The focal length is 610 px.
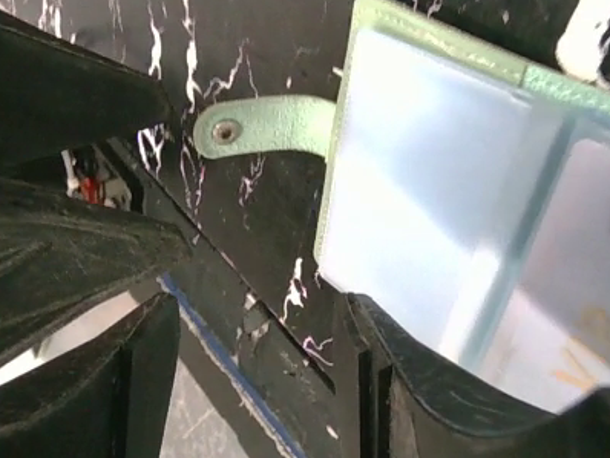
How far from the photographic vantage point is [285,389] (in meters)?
0.313

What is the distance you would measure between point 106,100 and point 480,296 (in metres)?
0.131

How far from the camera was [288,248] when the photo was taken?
0.861 feet

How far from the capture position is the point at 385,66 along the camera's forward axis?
0.556ft

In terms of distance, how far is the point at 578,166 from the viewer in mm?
138

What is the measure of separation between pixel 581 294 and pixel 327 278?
3.86 inches

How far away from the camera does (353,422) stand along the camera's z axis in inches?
4.46

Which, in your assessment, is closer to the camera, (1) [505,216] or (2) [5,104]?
(1) [505,216]

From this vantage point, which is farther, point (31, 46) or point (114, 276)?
point (31, 46)

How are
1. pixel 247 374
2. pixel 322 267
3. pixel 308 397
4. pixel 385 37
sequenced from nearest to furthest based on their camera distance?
pixel 385 37, pixel 322 267, pixel 308 397, pixel 247 374

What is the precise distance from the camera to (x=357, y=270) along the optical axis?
21.0 centimetres

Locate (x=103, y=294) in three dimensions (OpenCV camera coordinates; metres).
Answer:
(-0.051, 0.017, 0.151)

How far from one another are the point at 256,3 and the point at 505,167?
12.1 centimetres

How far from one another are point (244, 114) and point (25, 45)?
0.072 metres

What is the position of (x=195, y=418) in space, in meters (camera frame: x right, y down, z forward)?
(-0.079, 0.137, 0.431)

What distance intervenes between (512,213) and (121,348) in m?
0.104

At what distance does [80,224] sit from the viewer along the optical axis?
134 mm

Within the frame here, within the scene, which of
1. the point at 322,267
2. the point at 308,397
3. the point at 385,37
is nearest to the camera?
the point at 385,37

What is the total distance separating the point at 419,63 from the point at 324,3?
53 mm

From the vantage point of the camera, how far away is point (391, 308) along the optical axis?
0.205 m

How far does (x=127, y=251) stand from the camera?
0.472 feet

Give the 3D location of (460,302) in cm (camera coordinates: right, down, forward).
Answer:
(4.6, 2.2, 18.0)

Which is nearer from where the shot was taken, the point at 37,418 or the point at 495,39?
the point at 37,418
